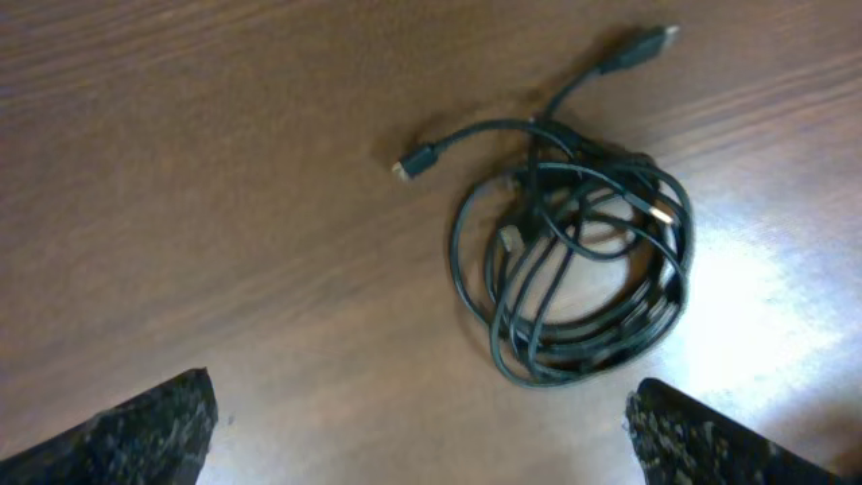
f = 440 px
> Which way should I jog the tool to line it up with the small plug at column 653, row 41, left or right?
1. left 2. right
2
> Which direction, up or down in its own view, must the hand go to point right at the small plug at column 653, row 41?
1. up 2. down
1
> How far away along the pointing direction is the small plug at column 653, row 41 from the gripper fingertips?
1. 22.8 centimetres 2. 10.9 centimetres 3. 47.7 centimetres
1
